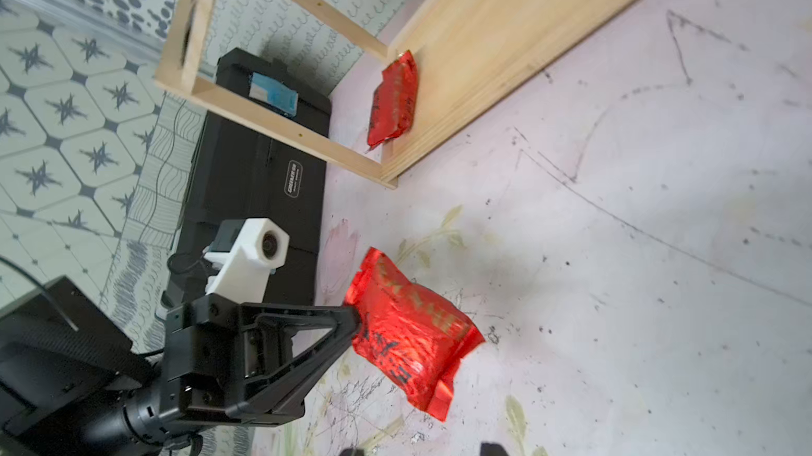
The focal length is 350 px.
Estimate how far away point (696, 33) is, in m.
0.188
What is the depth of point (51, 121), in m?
0.551
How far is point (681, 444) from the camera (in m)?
0.158
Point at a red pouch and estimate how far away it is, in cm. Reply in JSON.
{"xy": [416, 337], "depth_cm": 19.4}
